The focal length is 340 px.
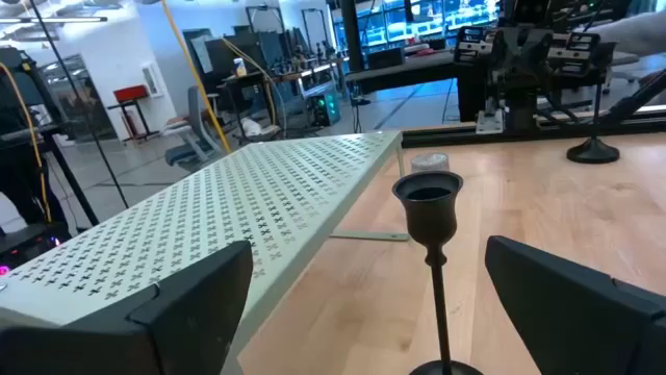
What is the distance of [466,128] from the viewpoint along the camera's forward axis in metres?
0.742

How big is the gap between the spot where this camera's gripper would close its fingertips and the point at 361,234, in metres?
0.344

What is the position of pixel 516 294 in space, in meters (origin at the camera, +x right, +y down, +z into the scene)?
(0.049, 0.028, 0.091)

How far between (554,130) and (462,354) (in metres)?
0.539

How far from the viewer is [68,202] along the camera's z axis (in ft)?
10.361

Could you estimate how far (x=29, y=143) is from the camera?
2095 mm

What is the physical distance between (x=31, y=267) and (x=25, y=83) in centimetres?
253.3

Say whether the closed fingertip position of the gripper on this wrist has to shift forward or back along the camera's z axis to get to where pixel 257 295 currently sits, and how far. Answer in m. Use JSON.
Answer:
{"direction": "forward", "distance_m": 0.057}

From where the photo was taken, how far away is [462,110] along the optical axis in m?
1.041

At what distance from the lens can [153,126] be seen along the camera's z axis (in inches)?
230.51

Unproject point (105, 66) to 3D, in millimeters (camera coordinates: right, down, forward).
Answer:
(-3690, -2001, 5344)

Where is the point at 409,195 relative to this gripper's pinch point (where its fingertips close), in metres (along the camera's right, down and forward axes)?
(0.027, -0.017, 0.060)

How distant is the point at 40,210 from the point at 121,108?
13.844ft

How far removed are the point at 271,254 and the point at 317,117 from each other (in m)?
5.059

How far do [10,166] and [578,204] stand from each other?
2.814 metres

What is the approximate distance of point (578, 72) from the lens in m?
0.465

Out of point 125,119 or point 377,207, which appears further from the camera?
point 125,119

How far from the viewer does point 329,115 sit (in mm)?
5072

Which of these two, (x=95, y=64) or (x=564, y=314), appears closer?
(x=564, y=314)

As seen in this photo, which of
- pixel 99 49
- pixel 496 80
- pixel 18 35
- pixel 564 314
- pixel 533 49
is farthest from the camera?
pixel 99 49

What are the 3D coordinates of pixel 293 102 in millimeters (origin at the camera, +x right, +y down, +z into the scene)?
(-629, -1331, 5076)

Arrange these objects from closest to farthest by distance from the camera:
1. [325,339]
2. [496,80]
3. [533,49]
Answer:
[325,339] < [533,49] < [496,80]

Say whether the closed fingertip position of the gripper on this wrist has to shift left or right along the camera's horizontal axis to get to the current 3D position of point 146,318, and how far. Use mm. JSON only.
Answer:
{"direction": "left", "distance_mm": 44}

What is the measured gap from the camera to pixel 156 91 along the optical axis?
5608 mm

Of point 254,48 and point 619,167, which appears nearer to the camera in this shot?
point 619,167

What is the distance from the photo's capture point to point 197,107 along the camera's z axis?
11.341 ft

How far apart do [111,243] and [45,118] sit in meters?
2.614
